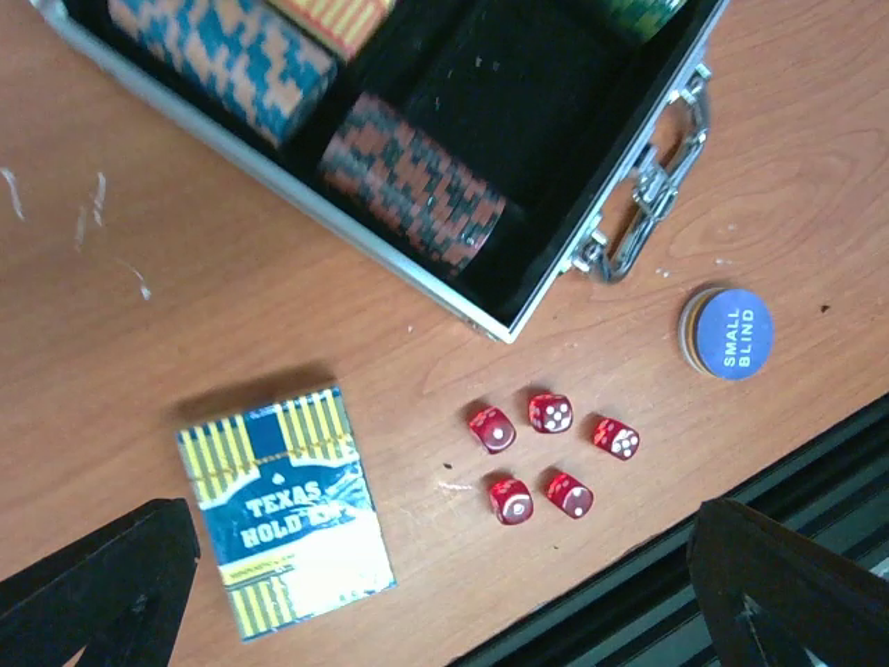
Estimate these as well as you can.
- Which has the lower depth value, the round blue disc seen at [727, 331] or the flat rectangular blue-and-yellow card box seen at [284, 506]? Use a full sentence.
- Depth-wise, of the round blue disc seen at [727, 331] and the flat rectangular blue-and-yellow card box seen at [284, 506], the nearer is the flat rectangular blue-and-yellow card box.
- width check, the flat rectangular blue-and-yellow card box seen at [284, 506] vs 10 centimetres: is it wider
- no
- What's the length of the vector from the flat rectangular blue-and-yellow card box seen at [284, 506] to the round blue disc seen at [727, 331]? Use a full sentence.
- The Euclidean distance from the flat rectangular blue-and-yellow card box seen at [284, 506] to the round blue disc seen at [727, 331] measures 22.8 centimetres.
